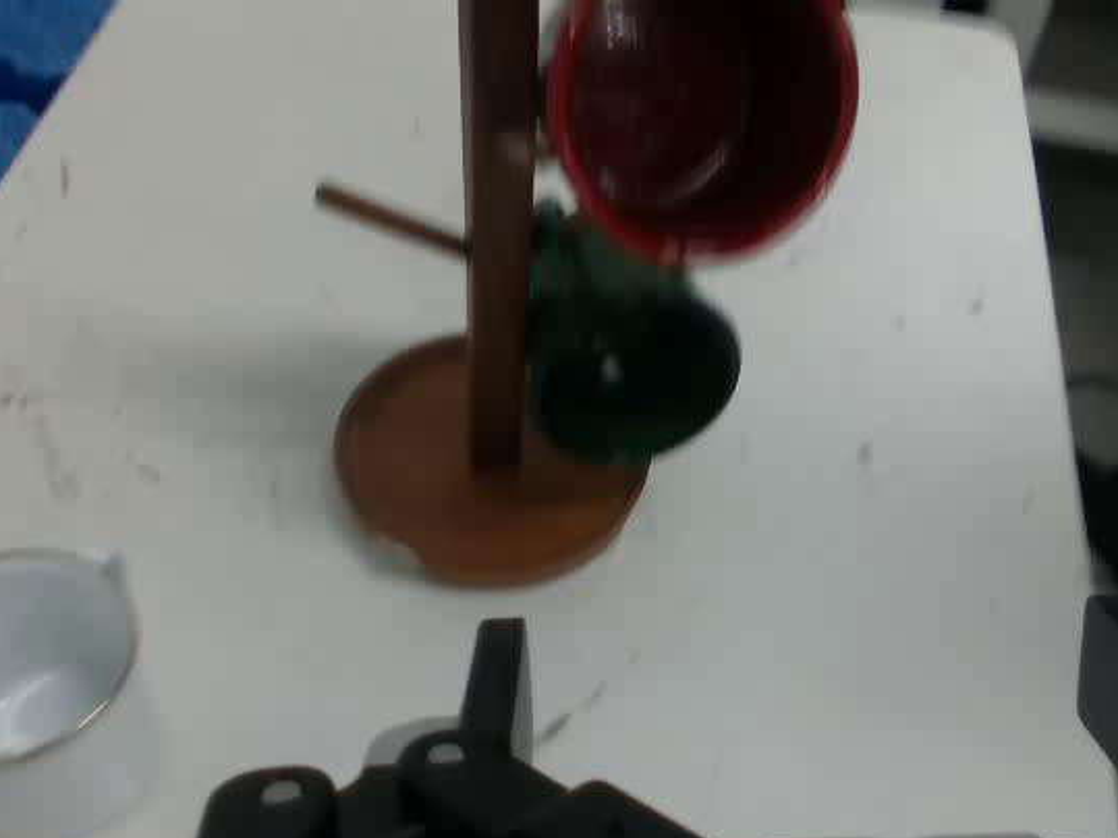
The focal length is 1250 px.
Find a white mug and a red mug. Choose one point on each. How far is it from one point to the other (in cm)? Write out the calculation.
White mug: at (40, 716), depth ~ 49.4 cm
Red mug: at (700, 115), depth ~ 43.4 cm
Difference across the image ~ 33.3 cm
Depth difference = 49.4 - 43.4 = 6.0 cm
Straight-line distance = sqrt(difference across the image**2 + depth difference**2) = sqrt(33.3**2 + 6.0**2) = 33.8 cm
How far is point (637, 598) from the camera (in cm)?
55.7
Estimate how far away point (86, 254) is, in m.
0.649
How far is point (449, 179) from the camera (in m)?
0.719
